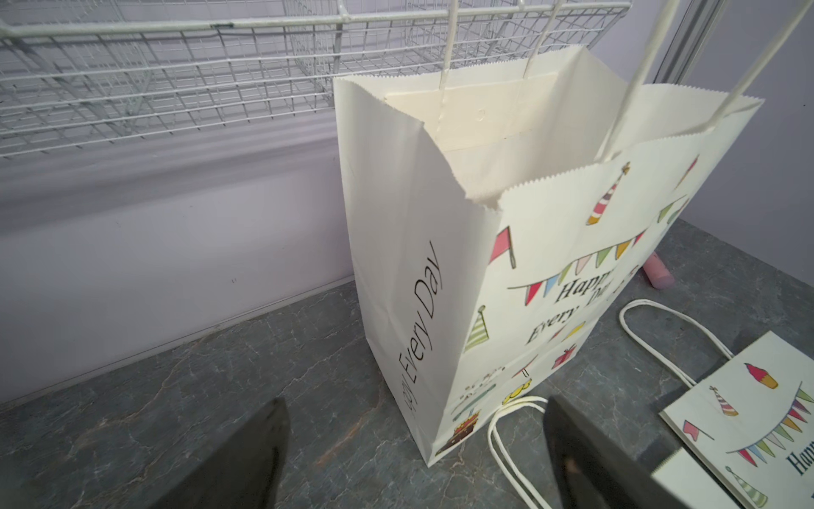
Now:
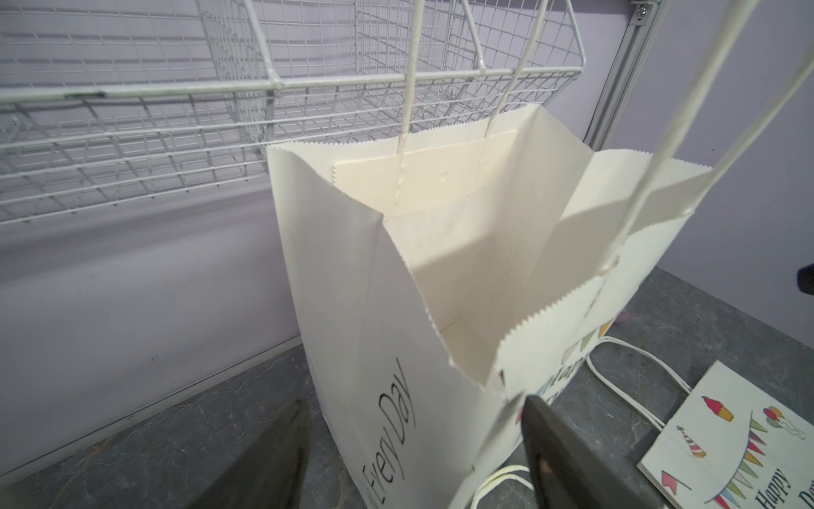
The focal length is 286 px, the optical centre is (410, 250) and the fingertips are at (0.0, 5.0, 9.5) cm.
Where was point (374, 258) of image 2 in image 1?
[416, 160]
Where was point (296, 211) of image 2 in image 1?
[357, 133]
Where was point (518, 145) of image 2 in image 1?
[559, 88]
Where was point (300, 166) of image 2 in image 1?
[359, 92]
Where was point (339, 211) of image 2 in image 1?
[389, 124]
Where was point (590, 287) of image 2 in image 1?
[591, 174]
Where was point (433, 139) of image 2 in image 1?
[473, 77]
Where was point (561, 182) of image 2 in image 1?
[598, 123]
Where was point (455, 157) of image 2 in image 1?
[494, 96]
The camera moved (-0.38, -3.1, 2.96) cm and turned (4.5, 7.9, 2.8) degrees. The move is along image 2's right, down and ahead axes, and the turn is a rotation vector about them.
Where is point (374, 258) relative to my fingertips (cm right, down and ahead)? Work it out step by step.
Same point in image 1: (416, 160)
Lens distortion: small, but non-square pixels can throw off triangulation
Depth by eye ~ 9.9 cm
Right of the camera = (x - centre x) * depth / focal length = (374 - 410) * 9.9 / 286 = -1.2 cm
Down from the camera = (y - centre y) * depth / focal length = (258 - 250) * 9.9 / 286 = 0.3 cm
Offset = (right, down, depth) - fingertips = (-1.2, 0.3, 9.9) - (0.0, 5.0, 9.5) = (-1.2, -4.7, 0.4) cm
Would the fingertips close on that exact spot? no
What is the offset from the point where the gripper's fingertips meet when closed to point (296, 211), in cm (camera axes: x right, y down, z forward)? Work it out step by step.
Same point in image 1: (357, 133)
Lens distortion: small, but non-square pixels can throw off triangulation
Depth by eye ~ 13.4 cm
Right of the camera = (x - centre x) * depth / focal length = (296 - 410) * 13.4 / 286 = -5.3 cm
Down from the camera = (y - centre y) * depth / focal length = (211 - 250) * 13.4 / 286 = -1.8 cm
Offset = (right, down, depth) - fingertips = (-5.3, -1.8, 13.4) - (0.0, 5.0, 9.5) = (-5.3, -6.8, 3.9) cm
Would the fingertips close on that exact spot? no
